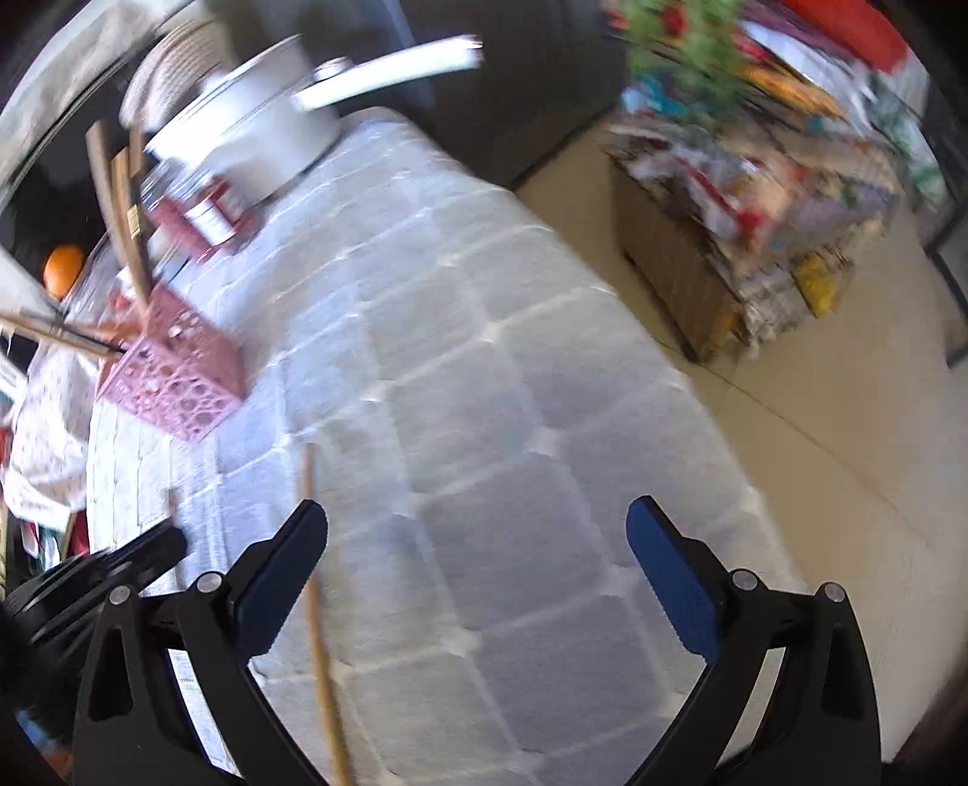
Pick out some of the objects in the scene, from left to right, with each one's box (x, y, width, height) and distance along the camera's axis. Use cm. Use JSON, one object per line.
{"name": "pink plastic basket", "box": [97, 284, 148, 158], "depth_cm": 19.1}
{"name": "glass jar", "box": [142, 161, 119, 102], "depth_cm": 27.9}
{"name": "cardboard box", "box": [612, 159, 128, 203], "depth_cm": 38.7}

